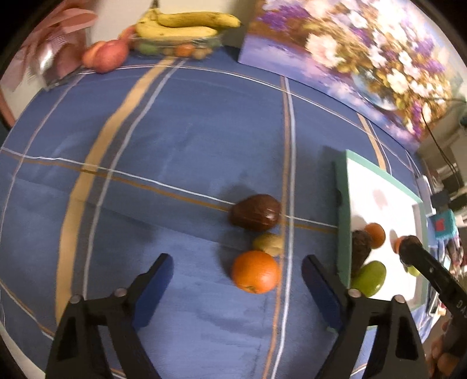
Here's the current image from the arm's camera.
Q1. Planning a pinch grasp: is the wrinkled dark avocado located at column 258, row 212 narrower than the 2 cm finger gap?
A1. No.

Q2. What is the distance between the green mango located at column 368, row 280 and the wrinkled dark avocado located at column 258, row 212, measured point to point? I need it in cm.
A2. 14.9

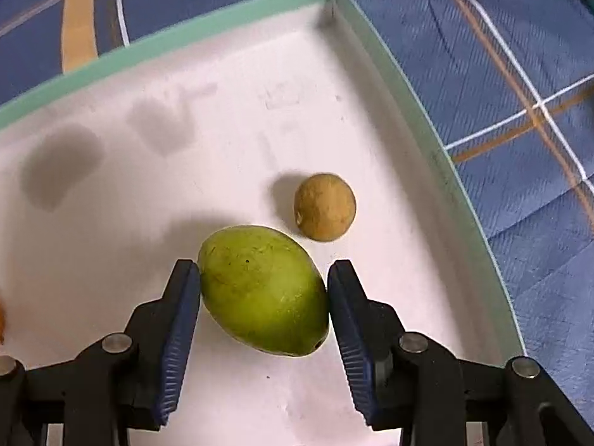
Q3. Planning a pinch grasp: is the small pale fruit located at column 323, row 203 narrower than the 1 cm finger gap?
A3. No.

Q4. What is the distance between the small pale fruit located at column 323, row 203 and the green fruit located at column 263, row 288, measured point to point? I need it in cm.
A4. 4.7

